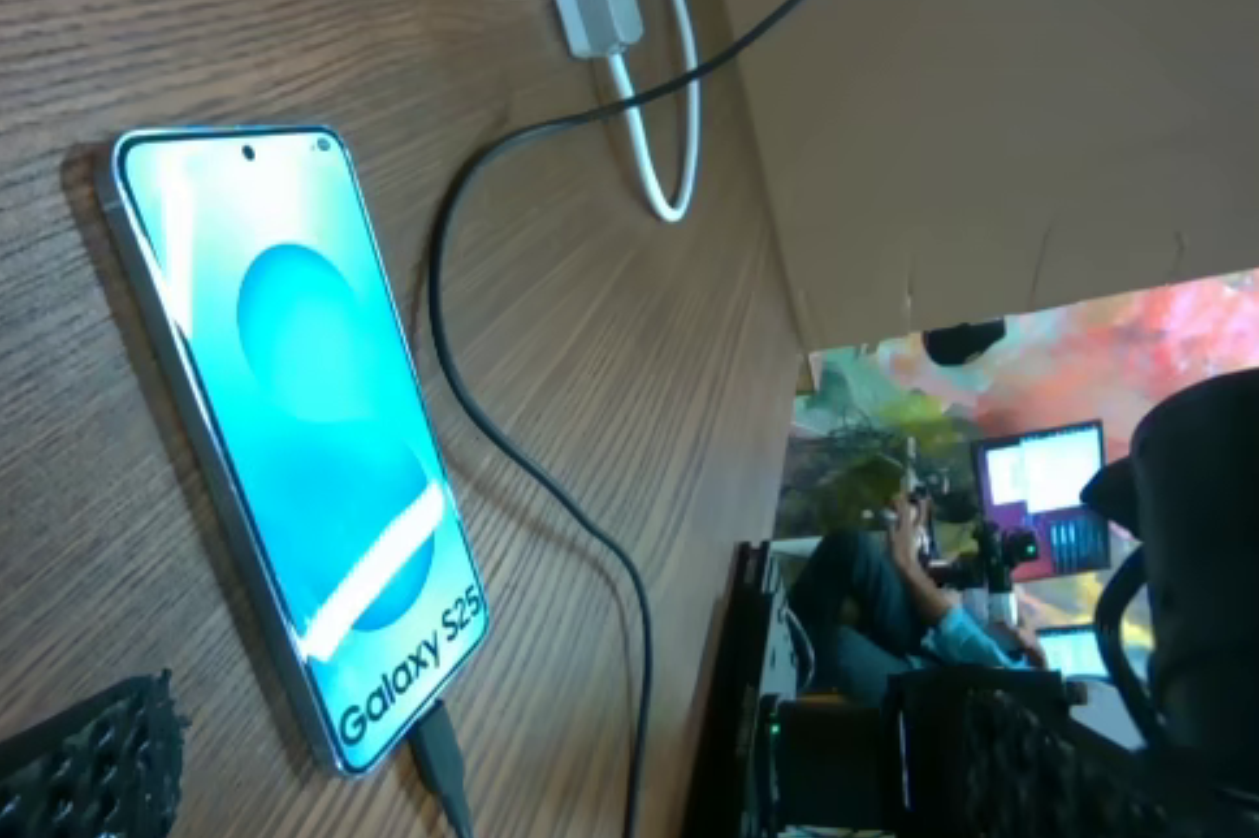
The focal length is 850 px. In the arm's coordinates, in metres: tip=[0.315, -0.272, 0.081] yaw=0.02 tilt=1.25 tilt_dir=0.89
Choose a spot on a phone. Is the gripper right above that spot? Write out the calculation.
Phone: pixel (232, 201)
Going straight down, the gripper lands at: (47, 724)
Gap right in the image ≈ 0.009 m
Gap up in the image ≈ 0.105 m
Image right, in the arm's axes = (cos(yaw), sin(yaw)) = (cos(0.02), sin(0.02)) = (1.000, 0.020)
Image up, in the arm's axes = (-sin(yaw), cos(yaw)) = (-0.020, 1.000)
Move = gap right × image right + gap up × image up = 0.009 × (1.000, 0.020) + 0.105 × (-0.020, 1.000) = (0.007, 0.105) m
New position = tip + move = (0.315, -0.272) + (0.007, 0.105) = (0.322, -0.167) m
Length of the move = √(0.007² + 0.105²) = 0.105 m
Lined up (within 0.02 m)? 0.105 ≥ 0.02, so no
